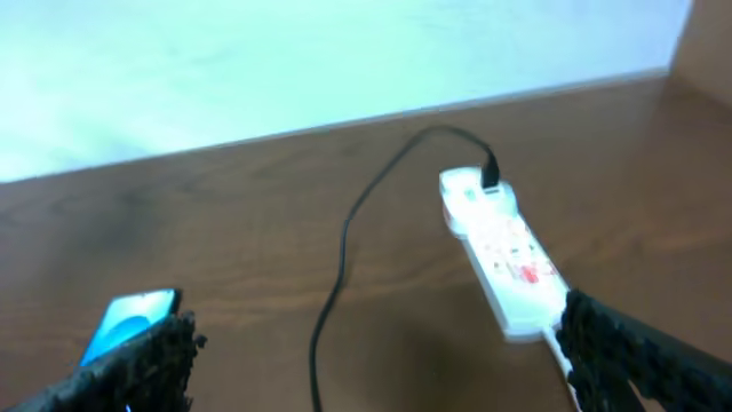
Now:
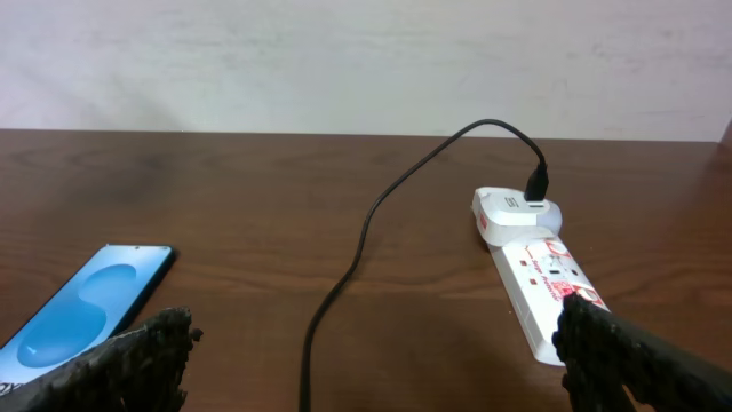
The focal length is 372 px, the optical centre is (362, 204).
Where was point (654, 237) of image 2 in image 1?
[604, 191]
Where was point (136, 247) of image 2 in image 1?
[142, 296]
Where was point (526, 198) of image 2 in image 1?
[483, 185]
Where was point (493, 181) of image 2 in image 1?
[456, 157]
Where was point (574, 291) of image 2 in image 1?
[533, 267]
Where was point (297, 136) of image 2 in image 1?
[265, 140]
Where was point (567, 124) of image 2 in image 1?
[521, 79]
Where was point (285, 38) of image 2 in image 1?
[230, 49]
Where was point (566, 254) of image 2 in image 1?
[525, 229]
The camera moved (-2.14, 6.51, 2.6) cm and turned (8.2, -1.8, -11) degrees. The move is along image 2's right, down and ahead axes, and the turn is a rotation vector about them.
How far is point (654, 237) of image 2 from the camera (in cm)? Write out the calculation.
Same point in image 1: (604, 191)
Lens distortion: small
Without the rotation = (604, 191) rotated by (-8.2, 1.8, 11) degrees = (617, 294)
Disparity in y = 294 − 237 = 57 px
Pixels from centre = 294 − 204 = 90 px
Depth = (focal length × move down − pixels from centre × move ahead) / disparity = (372 × 6.51 − 90 × 2.6) / 57 = (2421.72 − 234) / 57 = 2187.72 / 57 = 38.4 cm
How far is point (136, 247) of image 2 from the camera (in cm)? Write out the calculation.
Same point in image 1: (142, 296)
Lens distortion: small
Without the rotation = (142, 296) rotated by (-8.2, 1.8, 11) degrees = (131, 308)
Disparity in y = 308 − 247 = 61 px
Pixels from centre = 308 − 204 = 104 px
Depth = (focal length × move down − pixels from centre × move ahead) / disparity = (372 × 6.51 − 104 × 2.6) / 61 = (2421.72 − 270.4) / 61 = 2151.32 / 61 = 35.3 cm
